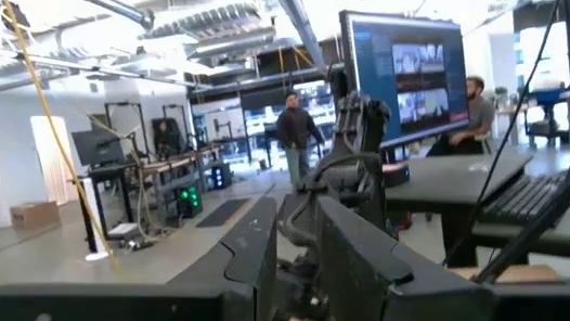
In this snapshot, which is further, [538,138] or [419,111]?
[538,138]

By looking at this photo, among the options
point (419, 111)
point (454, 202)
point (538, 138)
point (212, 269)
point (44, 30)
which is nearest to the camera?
point (212, 269)

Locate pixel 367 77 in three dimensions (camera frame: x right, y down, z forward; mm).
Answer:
(247, -248, 1066)

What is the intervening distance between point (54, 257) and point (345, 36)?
14.323 ft

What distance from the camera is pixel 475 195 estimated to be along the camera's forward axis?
0.936m

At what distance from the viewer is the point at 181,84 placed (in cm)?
618.2

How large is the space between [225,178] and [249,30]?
258.1 cm

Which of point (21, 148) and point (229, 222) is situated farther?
point (21, 148)

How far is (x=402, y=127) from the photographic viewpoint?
1183 mm

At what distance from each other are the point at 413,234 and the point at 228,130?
3996 mm

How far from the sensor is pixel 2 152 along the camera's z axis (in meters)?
5.348

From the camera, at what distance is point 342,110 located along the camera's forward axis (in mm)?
601

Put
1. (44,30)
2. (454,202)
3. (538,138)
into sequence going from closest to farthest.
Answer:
(454,202), (44,30), (538,138)

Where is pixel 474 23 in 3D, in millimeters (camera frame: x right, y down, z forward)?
(2813, -2046, 5362)

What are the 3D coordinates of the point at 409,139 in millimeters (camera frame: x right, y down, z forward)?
(415, -71, 1205)

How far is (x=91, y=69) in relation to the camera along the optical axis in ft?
16.681

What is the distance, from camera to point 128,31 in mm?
4651

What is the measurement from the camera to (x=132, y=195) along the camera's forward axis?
471.2 centimetres

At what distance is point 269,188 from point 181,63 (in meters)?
2.708

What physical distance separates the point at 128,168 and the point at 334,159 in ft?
14.470

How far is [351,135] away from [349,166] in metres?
0.084

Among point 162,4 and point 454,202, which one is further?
point 162,4

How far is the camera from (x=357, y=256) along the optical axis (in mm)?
72
